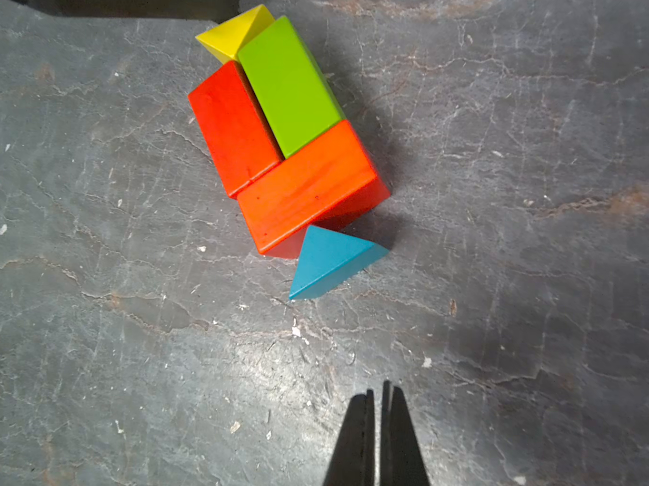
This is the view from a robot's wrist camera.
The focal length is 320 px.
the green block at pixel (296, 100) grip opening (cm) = 3
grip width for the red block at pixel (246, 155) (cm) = 3
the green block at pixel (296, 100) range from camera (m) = 0.14
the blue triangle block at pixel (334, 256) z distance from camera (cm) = 13
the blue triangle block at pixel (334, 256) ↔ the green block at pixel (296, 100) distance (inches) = 3
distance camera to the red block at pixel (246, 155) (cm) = 15
